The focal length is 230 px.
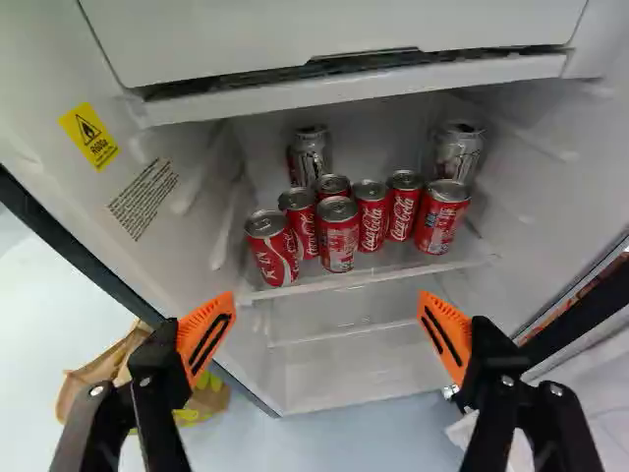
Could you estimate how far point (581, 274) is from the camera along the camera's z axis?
0.247m

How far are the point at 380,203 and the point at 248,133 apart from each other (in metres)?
0.293

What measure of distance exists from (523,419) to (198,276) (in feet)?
0.873

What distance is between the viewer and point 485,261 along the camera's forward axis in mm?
351

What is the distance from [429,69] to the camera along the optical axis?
0.176 m

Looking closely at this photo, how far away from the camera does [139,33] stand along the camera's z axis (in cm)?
13.3

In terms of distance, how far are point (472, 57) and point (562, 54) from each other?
7.4 centimetres

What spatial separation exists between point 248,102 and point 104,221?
128 millimetres

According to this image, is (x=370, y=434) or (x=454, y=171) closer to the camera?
(x=454, y=171)

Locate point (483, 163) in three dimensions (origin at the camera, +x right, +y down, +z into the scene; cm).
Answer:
(23.9, -12.5, 35.1)

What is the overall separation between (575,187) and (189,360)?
1.206 ft

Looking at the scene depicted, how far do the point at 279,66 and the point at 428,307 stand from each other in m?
0.194

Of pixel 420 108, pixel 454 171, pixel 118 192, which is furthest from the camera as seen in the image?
pixel 420 108

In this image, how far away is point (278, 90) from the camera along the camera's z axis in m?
0.176

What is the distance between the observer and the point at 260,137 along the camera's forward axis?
44.4cm

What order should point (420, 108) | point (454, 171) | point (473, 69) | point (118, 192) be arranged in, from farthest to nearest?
point (420, 108), point (454, 171), point (473, 69), point (118, 192)

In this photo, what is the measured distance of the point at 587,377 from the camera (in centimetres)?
20.3

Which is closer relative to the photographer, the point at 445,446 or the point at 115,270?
the point at 115,270

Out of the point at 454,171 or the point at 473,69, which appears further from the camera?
the point at 454,171

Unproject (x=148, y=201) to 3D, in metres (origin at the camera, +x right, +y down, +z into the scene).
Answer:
(-0.138, -0.036, 0.182)

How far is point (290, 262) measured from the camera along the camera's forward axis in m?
0.319

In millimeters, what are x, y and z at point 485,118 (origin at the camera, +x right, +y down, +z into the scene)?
(230, -184, 331)

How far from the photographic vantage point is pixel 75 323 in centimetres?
74.6
